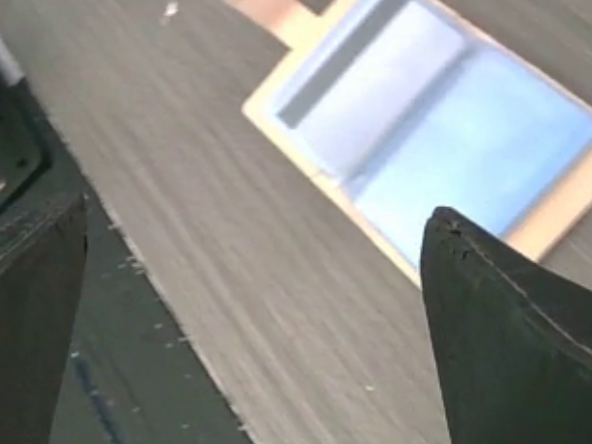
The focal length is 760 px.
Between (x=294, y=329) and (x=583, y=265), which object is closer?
(x=583, y=265)

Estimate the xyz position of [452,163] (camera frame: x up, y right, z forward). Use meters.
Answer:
(0.026, 0.067, 0.329)

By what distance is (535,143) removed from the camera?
316 millimetres

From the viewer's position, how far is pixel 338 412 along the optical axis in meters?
0.340

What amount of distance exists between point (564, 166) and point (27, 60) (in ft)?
1.096

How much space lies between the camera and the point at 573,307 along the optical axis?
0.312 feet

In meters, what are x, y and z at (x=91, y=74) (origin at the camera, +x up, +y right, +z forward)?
(0.089, -0.123, 0.444)

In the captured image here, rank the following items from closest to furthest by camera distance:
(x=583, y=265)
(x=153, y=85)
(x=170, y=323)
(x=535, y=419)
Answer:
1. (x=535, y=419)
2. (x=583, y=265)
3. (x=170, y=323)
4. (x=153, y=85)

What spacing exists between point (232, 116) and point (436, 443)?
0.185m

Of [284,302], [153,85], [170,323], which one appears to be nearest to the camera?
[284,302]

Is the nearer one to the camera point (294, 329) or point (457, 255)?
point (457, 255)

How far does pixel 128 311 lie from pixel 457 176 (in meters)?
0.184

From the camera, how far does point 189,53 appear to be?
0.414 meters

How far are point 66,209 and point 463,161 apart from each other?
0.729ft

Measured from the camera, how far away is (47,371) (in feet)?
0.422

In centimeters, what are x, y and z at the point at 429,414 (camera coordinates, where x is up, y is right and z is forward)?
(-7.8, 5.4, 32.3)

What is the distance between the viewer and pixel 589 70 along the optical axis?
0.321m

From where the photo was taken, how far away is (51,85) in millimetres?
457

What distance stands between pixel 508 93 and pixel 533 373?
25.1 cm

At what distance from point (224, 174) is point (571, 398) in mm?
316

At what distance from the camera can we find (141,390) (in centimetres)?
38.4

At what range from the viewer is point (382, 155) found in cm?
34.4

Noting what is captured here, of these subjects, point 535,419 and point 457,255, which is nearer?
point 535,419
